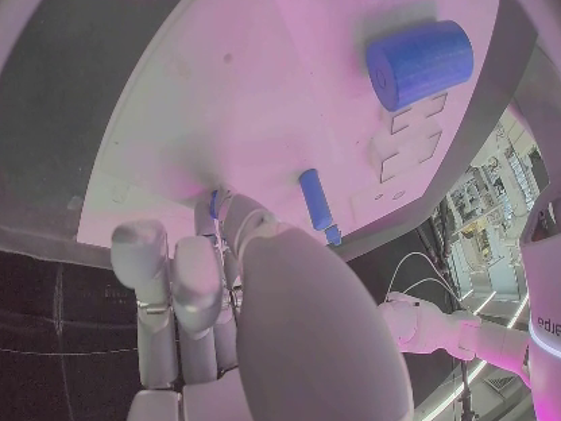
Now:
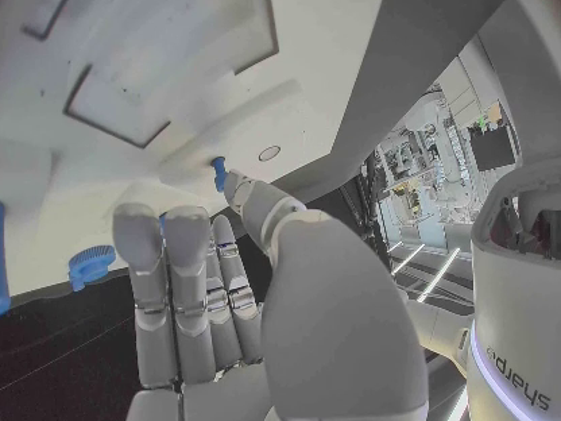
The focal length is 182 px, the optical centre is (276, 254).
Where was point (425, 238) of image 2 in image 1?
[496, 284]
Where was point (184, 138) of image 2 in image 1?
[373, 182]
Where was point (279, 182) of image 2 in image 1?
[387, 218]
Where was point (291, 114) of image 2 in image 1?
[413, 174]
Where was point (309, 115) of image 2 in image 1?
[420, 174]
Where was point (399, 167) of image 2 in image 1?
[467, 208]
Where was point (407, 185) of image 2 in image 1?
[476, 226]
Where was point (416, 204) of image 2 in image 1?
[485, 246]
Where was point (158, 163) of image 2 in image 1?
[355, 192]
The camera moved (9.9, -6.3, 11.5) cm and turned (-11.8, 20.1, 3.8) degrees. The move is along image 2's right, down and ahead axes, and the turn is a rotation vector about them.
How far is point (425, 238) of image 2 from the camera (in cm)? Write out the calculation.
Match in image 1: (496, 284)
Lens distortion: too large to triangulate
Estimated depth: about 350.6 cm
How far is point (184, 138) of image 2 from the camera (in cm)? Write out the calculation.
Match in image 1: (373, 182)
Lens distortion: too large to triangulate
Estimated depth: about 9.6 cm
